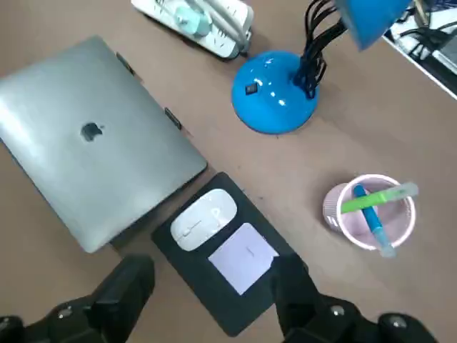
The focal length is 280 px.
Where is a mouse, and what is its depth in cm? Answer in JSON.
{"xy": [203, 217], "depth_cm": 42.2}
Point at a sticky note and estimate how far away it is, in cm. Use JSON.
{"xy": [242, 256], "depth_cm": 43.2}
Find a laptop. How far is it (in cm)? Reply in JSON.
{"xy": [100, 164], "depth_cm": 40.7}
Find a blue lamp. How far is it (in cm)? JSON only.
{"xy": [275, 89], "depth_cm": 44.0}
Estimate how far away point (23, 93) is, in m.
0.42
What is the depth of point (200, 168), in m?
0.43
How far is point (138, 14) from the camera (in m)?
0.50
